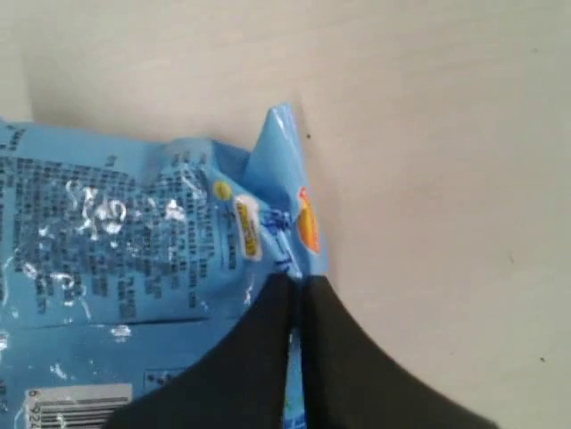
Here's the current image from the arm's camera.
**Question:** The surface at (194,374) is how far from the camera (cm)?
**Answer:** The surface at (194,374) appears at a camera distance of 6.9 cm.

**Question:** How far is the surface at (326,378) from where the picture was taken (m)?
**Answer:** The surface at (326,378) is at a depth of 0.069 m.

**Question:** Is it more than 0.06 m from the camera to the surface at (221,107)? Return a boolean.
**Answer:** true

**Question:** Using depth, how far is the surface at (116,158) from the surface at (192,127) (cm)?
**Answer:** The distance of the surface at (116,158) from the surface at (192,127) is about 4.2 cm.

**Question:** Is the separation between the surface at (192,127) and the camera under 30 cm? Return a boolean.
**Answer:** true

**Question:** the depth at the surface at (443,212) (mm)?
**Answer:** The surface at (443,212) has a depth from the camera of 150 mm.

